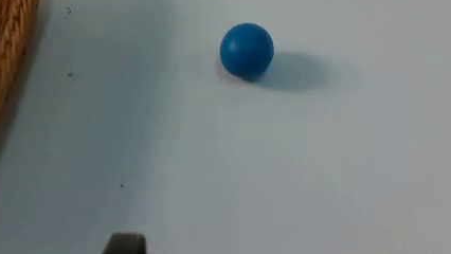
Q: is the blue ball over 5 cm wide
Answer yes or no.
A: no
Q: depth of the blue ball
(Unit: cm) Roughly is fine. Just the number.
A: 48
